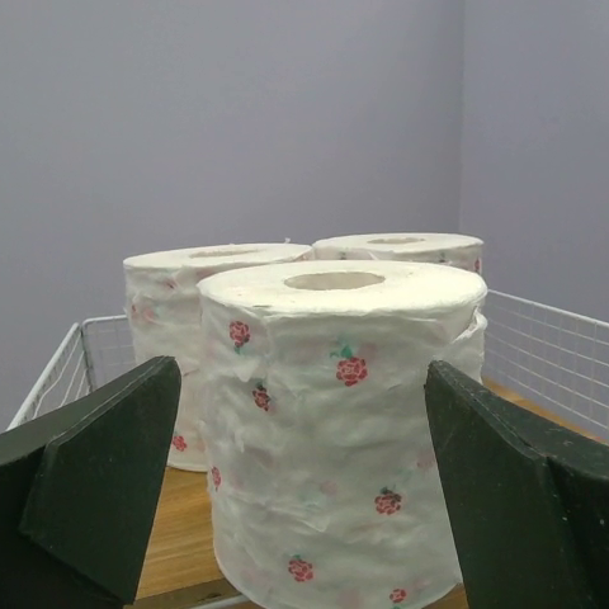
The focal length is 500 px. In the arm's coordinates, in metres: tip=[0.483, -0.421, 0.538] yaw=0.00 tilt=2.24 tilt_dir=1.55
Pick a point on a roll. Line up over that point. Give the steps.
Roll: pixel (331, 519)
Spot straight below the gripper: (298, 373)
Offset right in the image ≈ 0.009 m
Offset up in the image ≈ 0.001 m
Image right, in the arm's axes = (cos(yaw), sin(yaw)) = (cos(0.00), sin(0.00)) = (1.000, 0.000)
Image up, in the arm's axes = (-sin(yaw), cos(yaw)) = (0.000, 1.000)
Move = offset right * image right + offset up * image up = 0.009 * (1.000, 0.000) + 0.001 * (0.000, 1.000) = (0.009, 0.001) m
Goal = tip + move = (0.483, -0.421) + (0.009, 0.001) = (0.492, -0.420) m
Length of the move = sqrt(0.009^2 + 0.001^2) = 0.009 m
Already lined up (within 0.02 m)? 0.009 < 0.02, so yes
